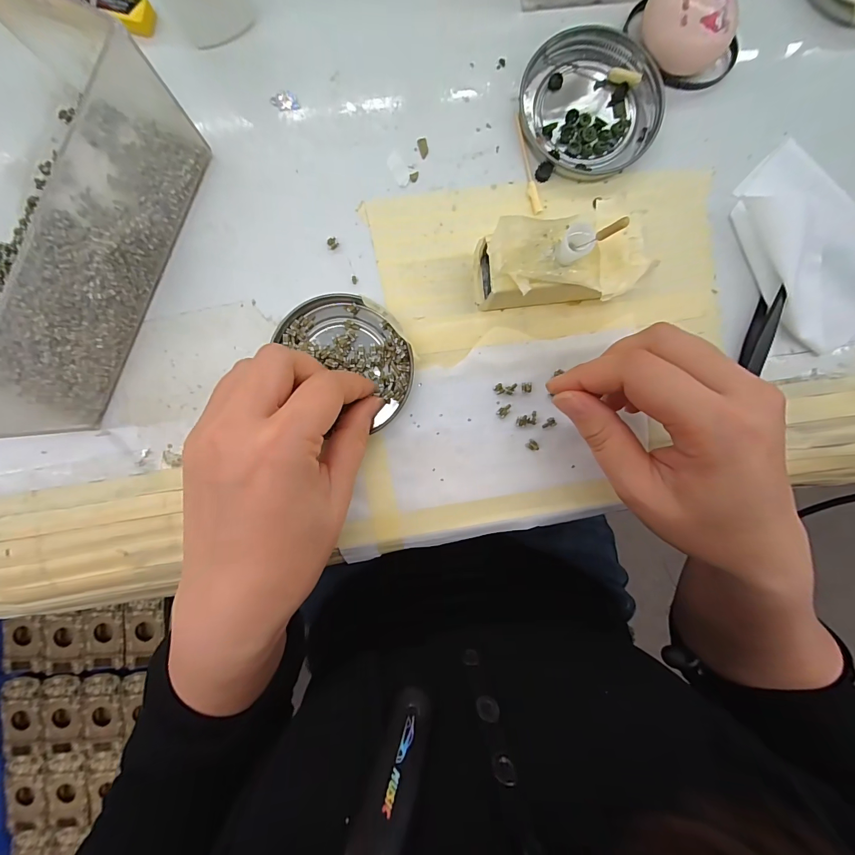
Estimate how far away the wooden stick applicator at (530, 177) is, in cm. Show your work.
Opposite edges: (516, 117), (541, 213)
True size ≈ 5.7 cm
Size in pixels = √((541 − 516)² + (213 − 117)²) = 99 px
Focal length ≈ 380 px
Distance = focal length × true size / size in pixels = 380 × 5.7 / 99 = 21.9 cm
